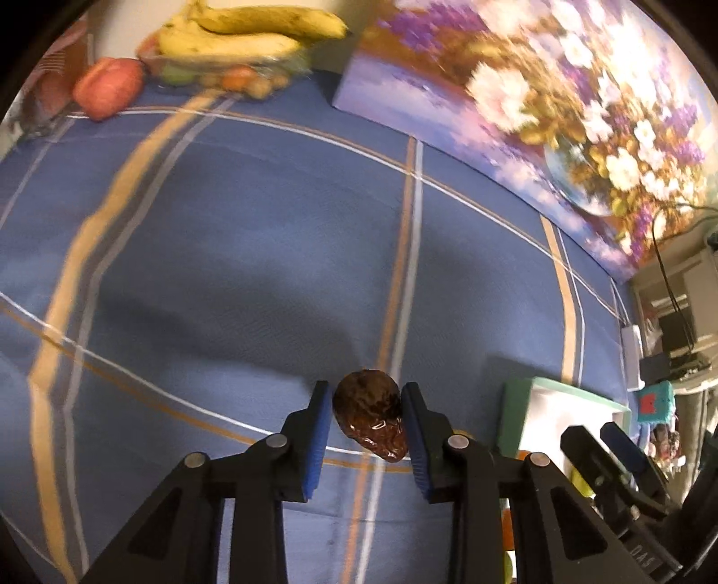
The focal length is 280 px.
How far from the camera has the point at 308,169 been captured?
18.6cm

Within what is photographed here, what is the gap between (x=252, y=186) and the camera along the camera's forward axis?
167 millimetres

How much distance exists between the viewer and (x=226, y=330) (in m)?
0.139

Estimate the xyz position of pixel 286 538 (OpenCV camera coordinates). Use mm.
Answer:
(-44, 128, 116)

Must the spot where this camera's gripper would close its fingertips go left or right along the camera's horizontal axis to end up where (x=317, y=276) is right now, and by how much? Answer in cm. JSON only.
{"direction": "left", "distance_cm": 2.8}

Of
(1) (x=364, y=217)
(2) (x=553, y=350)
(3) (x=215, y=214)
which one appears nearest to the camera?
(3) (x=215, y=214)

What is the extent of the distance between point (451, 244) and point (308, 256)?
0.117m

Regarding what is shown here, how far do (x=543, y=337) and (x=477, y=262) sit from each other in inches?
3.91

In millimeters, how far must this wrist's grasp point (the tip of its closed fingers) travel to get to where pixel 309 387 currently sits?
34

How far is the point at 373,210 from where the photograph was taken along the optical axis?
19.4 cm

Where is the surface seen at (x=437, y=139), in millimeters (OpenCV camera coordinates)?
(80, -189, 243)

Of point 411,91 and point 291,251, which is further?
point 411,91

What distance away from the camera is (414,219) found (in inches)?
8.07

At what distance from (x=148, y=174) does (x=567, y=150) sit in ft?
1.365

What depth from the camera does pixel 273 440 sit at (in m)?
0.072

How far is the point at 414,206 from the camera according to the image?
0.209 m

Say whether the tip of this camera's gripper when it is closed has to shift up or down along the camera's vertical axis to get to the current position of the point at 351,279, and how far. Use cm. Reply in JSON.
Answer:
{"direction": "up", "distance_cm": 5.8}

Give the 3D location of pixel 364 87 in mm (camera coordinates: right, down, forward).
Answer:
(1, -224, 202)

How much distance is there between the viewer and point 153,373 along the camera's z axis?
11.8cm

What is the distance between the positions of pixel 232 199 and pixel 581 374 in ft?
1.237

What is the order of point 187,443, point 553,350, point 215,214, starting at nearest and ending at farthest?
point 187,443 → point 215,214 → point 553,350

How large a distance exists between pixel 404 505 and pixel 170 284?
19.7 centimetres

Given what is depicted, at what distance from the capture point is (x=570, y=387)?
0.186 metres

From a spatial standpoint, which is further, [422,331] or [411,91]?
[411,91]

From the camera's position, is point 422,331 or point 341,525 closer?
point 341,525

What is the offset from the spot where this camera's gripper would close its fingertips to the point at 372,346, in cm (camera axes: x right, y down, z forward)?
(0.6, -1.6, 3.5)

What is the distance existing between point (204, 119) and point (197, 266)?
155 millimetres
